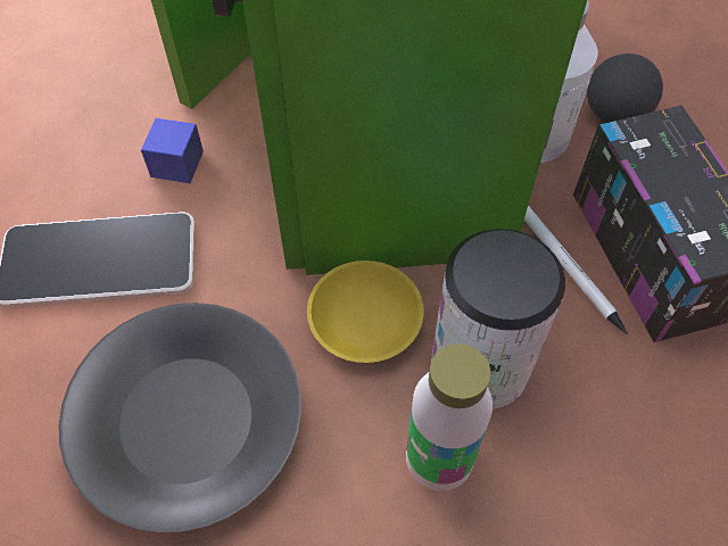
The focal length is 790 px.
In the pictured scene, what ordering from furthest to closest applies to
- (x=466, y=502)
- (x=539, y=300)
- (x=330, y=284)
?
(x=330, y=284), (x=466, y=502), (x=539, y=300)

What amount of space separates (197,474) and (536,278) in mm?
245

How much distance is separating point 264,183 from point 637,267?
0.940ft

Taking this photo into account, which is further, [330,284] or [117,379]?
[330,284]

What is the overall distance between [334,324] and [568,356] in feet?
0.531

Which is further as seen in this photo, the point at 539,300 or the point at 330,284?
the point at 330,284

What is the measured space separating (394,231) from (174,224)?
6.86 inches

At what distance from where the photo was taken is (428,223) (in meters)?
0.544

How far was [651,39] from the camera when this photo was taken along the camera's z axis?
28.10 inches

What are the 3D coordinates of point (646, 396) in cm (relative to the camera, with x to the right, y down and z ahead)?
(18.7, 8.2, 53.5)

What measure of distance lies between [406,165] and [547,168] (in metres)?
0.191

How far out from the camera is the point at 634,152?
1.774ft

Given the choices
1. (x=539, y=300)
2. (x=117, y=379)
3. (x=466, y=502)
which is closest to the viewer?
(x=539, y=300)

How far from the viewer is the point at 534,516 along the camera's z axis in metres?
0.492

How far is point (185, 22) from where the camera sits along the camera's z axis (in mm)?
608

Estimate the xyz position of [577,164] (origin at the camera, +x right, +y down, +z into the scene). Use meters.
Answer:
(0.169, -0.086, 0.639)

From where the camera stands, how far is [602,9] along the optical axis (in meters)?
0.735

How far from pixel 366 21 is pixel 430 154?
112 mm

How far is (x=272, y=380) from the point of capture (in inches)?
20.67

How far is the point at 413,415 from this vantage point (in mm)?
439

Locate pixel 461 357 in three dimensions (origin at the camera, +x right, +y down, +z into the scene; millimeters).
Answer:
(49, 43, 403)

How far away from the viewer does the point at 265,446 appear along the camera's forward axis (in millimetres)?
503
